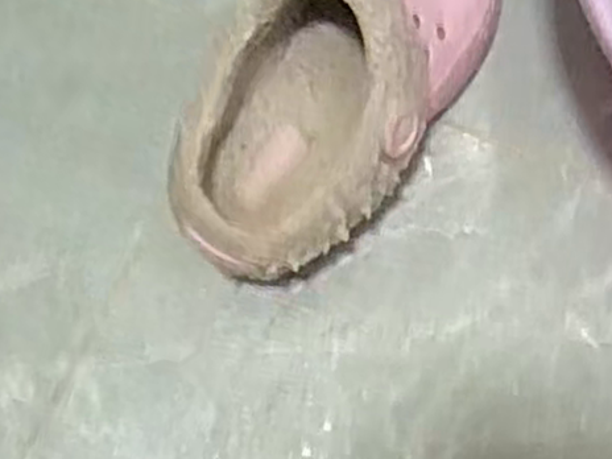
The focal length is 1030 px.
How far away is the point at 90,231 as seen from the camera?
1.760 feet

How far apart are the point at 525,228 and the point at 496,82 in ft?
0.281

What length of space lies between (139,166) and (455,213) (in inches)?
6.55

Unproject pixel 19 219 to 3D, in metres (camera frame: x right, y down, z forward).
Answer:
(-0.147, -0.005, 0.540)

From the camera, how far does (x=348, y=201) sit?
0.480m

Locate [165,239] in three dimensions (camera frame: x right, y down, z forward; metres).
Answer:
(-0.072, 0.005, 0.533)

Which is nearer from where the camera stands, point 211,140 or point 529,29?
point 211,140

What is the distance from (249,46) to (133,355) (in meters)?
0.161

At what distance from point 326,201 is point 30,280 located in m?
0.162

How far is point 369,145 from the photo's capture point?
1.565ft

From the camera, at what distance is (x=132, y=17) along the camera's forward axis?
57.3cm

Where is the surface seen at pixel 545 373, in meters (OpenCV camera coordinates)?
(0.116, 0.070, 0.500)

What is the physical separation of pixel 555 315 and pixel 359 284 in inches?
3.88

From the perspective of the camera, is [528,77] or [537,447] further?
[528,77]

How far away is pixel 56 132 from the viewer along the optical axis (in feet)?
1.826

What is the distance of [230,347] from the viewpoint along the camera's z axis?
0.512m

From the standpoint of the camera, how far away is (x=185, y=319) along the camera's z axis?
517 millimetres

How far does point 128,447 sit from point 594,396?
0.223 m

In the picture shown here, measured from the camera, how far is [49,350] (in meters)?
0.516

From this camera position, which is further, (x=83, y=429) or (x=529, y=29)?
(x=529, y=29)

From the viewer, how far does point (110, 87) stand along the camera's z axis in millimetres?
562
